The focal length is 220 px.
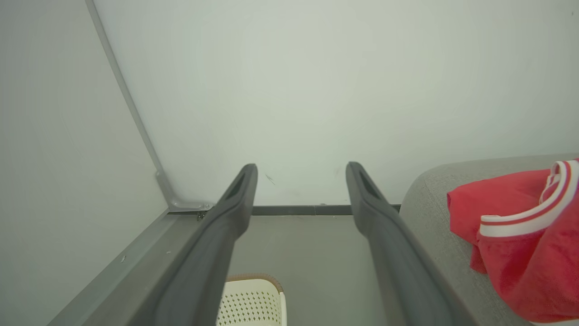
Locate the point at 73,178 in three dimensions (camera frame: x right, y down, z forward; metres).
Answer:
(-0.646, -0.005, 0.658)

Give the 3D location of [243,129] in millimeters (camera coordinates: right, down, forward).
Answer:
(-165, -181, 807)

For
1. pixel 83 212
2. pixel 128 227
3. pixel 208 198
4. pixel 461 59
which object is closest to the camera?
pixel 461 59

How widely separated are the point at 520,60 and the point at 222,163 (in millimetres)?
943

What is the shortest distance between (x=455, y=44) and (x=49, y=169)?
1119 mm

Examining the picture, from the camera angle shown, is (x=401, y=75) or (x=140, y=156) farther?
(x=140, y=156)

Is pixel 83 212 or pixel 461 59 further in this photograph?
pixel 83 212

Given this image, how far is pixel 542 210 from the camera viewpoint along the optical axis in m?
0.197

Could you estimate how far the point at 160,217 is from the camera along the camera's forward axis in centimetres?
96.6

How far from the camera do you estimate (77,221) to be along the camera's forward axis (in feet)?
2.162

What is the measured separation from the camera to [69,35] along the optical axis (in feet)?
2.150

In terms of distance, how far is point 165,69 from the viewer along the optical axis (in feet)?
2.529

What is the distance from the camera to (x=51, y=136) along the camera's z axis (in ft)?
1.995

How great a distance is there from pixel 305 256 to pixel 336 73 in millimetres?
571

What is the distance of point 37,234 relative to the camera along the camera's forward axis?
0.562m

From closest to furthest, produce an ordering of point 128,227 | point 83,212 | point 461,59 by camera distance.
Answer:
point 461,59, point 83,212, point 128,227

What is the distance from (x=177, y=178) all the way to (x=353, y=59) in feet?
2.725

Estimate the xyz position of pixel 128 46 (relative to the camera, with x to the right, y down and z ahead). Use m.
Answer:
(-0.556, -0.460, 0.763)

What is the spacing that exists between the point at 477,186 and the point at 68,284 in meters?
0.980

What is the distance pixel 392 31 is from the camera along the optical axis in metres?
0.568

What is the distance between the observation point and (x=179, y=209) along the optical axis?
1000mm

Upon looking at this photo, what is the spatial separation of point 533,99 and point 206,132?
0.989 meters

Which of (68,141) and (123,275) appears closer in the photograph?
(68,141)
